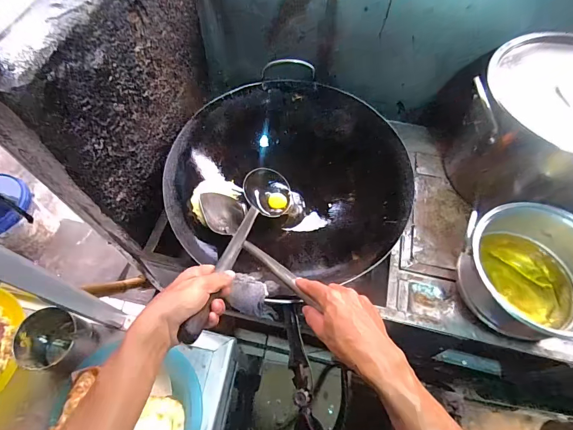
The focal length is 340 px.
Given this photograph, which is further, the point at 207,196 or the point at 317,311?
the point at 207,196

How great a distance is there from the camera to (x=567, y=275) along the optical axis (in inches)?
24.54

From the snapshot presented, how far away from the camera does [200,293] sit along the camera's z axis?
1.291 feet

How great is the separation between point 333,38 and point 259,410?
1.16 meters

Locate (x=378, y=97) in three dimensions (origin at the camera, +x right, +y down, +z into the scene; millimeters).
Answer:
(231, -294, 869)

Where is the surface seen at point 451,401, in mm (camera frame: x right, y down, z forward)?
(283, 320, 601)

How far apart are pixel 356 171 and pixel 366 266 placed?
24.2 centimetres

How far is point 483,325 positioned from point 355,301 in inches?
13.28

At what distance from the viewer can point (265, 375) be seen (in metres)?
1.22

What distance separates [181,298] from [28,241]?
1.49 m

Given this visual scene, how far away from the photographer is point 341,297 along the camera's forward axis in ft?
1.38

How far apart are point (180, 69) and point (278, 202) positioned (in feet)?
1.20

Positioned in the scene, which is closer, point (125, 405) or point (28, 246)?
point (125, 405)

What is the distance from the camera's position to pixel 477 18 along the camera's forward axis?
0.72m

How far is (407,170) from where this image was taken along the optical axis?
0.67 m

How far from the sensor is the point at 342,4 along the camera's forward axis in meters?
0.73

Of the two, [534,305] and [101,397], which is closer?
[101,397]

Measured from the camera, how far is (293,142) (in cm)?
79.0

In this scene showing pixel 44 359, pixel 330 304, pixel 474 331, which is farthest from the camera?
pixel 474 331

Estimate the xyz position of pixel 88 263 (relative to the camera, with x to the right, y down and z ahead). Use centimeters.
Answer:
(-93.2, 22.6, 156.3)

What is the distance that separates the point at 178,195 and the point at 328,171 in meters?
0.33

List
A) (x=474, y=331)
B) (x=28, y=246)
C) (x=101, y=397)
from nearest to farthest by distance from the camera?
(x=101, y=397) → (x=474, y=331) → (x=28, y=246)

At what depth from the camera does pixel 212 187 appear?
71.3 centimetres
